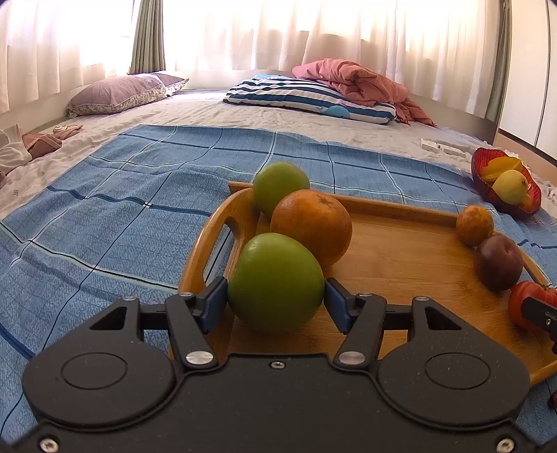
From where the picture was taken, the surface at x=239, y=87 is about 39.1 inches away.
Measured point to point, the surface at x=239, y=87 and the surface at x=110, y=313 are 43.2 inches apart.
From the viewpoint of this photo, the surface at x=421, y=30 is 41.9 inches away.
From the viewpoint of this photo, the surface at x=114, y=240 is 8.6 inches away.
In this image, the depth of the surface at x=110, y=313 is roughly 3.0 inches.
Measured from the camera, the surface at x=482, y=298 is 7.4 inches away.
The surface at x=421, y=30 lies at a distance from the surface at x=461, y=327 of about 68.3 inches.
